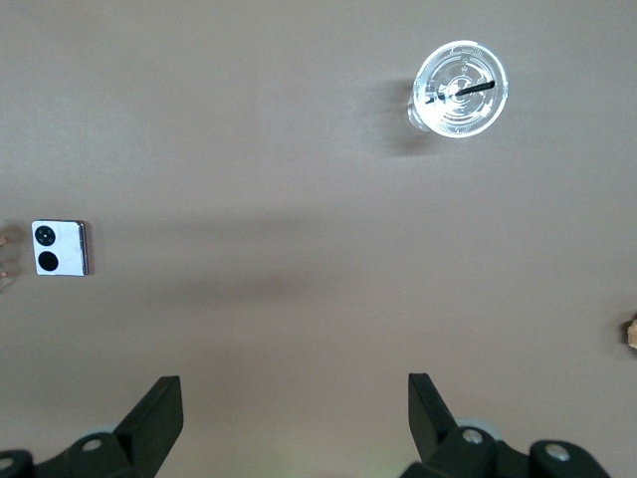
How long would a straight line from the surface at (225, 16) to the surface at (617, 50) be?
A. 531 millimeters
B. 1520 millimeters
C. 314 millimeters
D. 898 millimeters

A

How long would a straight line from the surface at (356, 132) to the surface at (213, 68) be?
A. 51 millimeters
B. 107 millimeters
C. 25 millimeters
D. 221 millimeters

D

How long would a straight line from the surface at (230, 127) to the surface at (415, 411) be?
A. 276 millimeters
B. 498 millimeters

B

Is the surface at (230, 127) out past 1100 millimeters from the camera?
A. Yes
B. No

B

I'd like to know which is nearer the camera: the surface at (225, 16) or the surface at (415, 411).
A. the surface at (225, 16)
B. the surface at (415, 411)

B

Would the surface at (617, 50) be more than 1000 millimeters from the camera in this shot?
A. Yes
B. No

B

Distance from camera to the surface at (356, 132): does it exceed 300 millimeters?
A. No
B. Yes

B

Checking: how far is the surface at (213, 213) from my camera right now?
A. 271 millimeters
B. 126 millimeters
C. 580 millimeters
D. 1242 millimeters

C

